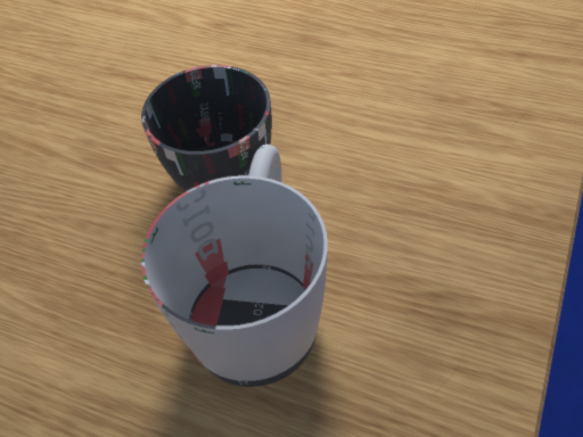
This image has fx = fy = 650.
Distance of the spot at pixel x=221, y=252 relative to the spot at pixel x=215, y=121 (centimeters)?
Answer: 10
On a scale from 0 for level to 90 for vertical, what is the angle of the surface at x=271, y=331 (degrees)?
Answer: 87
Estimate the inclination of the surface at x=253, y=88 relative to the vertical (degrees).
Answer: 3
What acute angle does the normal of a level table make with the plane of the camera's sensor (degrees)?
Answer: 52
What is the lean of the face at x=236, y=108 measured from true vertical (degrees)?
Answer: 11
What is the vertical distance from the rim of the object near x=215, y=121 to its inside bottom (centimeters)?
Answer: 5
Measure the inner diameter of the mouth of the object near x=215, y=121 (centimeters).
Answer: 7
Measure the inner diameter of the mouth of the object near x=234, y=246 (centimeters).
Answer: 8
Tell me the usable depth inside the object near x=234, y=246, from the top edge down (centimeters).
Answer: 6
